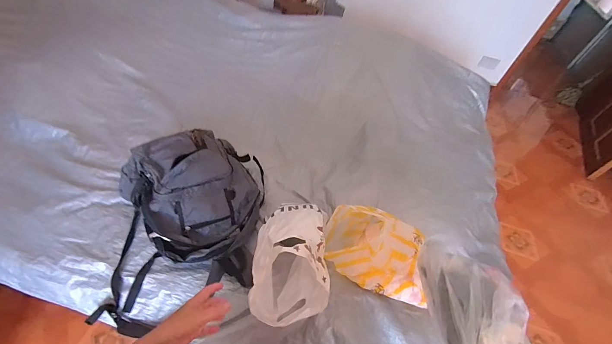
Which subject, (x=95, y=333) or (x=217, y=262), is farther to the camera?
(x=95, y=333)

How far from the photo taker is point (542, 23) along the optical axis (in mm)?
2189

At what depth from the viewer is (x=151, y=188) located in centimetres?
72.7

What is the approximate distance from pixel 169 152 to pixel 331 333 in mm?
616

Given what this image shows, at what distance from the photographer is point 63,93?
39.14 inches

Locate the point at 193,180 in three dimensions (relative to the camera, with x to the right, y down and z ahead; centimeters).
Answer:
(-28.3, 2.1, 73.2)

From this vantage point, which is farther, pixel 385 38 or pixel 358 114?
pixel 385 38

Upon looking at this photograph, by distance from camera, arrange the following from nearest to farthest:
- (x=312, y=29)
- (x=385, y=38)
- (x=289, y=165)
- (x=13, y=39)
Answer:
1. (x=289, y=165)
2. (x=13, y=39)
3. (x=312, y=29)
4. (x=385, y=38)

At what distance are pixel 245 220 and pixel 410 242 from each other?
417 mm

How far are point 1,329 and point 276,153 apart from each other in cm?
123.2

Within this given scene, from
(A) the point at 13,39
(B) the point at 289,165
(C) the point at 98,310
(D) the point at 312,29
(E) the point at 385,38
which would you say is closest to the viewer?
(C) the point at 98,310

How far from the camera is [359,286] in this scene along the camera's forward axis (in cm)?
69.2

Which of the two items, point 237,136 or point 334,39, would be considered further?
point 334,39

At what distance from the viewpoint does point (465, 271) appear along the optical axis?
538mm

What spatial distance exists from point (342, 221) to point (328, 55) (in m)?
0.966

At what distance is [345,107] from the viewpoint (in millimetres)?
1248

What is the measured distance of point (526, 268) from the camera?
1688 mm

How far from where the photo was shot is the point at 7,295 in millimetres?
1143

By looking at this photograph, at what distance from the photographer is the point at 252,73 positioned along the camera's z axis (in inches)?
54.33

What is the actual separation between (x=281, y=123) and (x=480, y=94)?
1067mm

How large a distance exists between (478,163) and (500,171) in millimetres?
1331

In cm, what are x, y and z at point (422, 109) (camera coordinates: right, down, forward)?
(49.2, -26.5, 127.6)

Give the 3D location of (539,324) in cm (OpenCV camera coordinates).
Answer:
(115.5, 75.6, 148.8)
